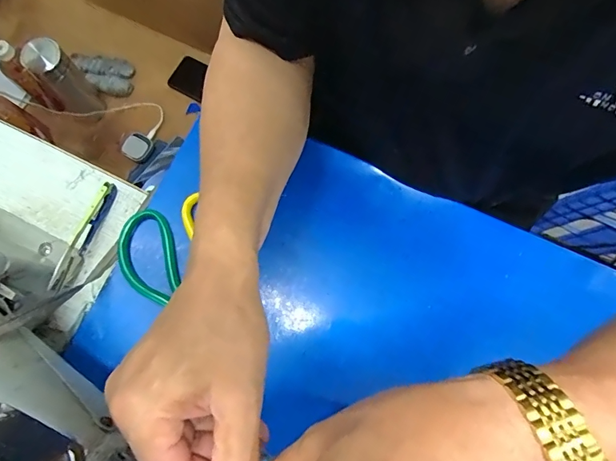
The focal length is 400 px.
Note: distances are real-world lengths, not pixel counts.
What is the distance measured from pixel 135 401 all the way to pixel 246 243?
0.10 metres

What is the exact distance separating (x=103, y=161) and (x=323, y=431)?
2.757 ft

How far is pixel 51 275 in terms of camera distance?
35.0 cm

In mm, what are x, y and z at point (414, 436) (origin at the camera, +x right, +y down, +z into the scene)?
(41, 82, 170)

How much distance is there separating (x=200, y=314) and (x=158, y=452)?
0.07m

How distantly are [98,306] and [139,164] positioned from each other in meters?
0.54

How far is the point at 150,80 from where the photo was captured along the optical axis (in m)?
0.86

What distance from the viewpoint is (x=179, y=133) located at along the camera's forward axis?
84.6 cm

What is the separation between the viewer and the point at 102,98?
0.82 meters

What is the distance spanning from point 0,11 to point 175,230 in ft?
2.71

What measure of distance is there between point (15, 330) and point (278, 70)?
0.27 meters

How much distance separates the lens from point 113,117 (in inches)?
33.51

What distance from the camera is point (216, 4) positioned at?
2.793 feet

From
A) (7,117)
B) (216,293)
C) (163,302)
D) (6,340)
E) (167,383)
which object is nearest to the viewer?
(167,383)

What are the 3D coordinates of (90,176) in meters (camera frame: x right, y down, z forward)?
(-0.236, -0.058, 0.415)

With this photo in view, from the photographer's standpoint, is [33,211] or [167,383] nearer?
[167,383]

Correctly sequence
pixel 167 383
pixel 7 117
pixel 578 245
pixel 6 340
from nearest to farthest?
pixel 167 383, pixel 6 340, pixel 7 117, pixel 578 245

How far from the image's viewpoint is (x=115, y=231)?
414 mm

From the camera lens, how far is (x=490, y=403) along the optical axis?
0.18 metres

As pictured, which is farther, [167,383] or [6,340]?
[6,340]

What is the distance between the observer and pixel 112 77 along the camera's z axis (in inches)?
32.67

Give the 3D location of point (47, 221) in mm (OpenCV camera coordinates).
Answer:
(-275, -10, 404)

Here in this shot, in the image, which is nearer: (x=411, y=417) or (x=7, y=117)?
(x=411, y=417)
